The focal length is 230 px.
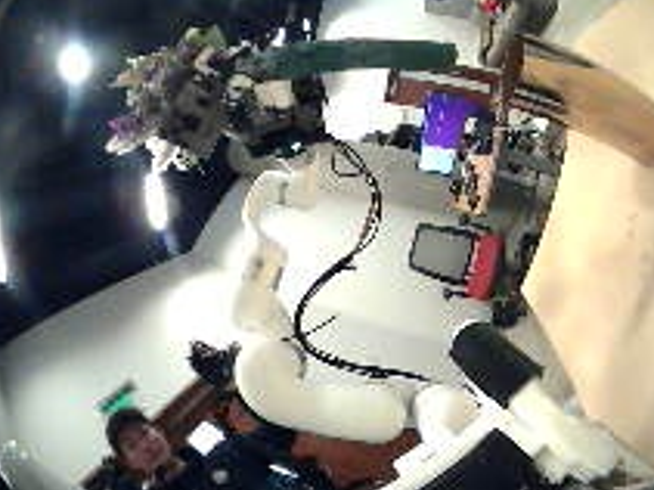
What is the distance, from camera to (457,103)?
1393 mm

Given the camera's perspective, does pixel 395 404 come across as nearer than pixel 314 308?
Yes

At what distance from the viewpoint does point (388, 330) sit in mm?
1850

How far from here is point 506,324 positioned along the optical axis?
1.590 meters

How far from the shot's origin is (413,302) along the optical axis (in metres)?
1.980

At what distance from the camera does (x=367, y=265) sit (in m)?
2.236

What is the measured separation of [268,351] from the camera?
13.46 inches

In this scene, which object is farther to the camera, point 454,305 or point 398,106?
point 398,106

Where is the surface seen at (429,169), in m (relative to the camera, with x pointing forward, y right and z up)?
(1.886, 0.894, 0.676)

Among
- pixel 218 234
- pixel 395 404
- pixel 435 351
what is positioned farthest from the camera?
pixel 218 234

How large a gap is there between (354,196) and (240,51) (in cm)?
250.9

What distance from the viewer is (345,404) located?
0.312 meters

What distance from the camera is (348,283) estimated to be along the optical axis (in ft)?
7.039

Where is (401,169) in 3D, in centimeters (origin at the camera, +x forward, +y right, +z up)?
(225.1, 75.1, 78.3)

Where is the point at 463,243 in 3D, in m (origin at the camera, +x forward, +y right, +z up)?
(1.699, 1.096, 0.006)

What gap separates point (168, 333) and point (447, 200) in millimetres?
2813

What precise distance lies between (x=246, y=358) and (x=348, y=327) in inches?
65.99

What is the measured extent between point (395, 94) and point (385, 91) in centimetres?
16.4

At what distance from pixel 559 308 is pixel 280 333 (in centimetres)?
56.9

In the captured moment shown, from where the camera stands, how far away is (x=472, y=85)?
9.182ft

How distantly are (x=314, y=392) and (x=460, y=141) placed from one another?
6.540 ft

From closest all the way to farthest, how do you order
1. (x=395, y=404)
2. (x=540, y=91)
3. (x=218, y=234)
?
(x=540, y=91), (x=395, y=404), (x=218, y=234)
